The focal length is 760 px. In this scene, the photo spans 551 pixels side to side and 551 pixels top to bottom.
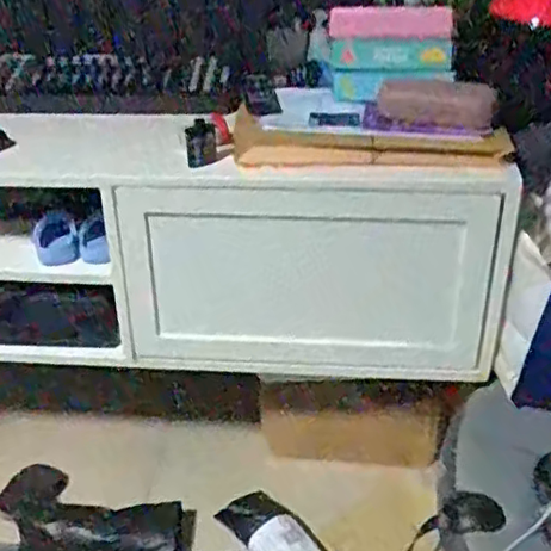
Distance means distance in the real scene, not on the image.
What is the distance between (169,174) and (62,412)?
0.739 metres

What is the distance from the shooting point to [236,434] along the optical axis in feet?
5.234

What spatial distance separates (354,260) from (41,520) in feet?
2.349

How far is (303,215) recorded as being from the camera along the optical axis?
1097 mm

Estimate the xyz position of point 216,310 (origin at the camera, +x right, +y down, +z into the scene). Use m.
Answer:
(-0.096, 0.057, 1.222)

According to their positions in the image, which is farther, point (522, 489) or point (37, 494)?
point (37, 494)

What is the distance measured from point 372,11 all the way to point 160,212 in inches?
17.52

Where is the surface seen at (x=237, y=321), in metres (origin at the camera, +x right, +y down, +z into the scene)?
(-0.061, 0.075, 1.230)

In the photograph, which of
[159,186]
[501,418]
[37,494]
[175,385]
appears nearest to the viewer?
[159,186]

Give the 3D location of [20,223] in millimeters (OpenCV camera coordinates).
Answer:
(-424, -87, 1251)

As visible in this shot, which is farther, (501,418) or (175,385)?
(175,385)

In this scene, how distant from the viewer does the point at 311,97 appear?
3.899 feet

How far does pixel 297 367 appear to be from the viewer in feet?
4.188

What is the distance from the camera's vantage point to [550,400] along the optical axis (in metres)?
1.185

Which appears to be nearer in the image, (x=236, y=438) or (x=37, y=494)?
(x=37, y=494)

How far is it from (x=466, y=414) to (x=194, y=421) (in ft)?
2.004

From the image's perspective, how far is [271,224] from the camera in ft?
3.653

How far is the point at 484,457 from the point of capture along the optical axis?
1.216 meters

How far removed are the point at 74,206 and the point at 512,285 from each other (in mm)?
677

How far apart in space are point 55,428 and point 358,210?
894 mm

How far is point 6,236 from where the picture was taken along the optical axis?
4.096 feet

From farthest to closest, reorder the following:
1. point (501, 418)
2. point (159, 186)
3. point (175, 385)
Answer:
point (175, 385), point (501, 418), point (159, 186)

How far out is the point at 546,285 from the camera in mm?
1099
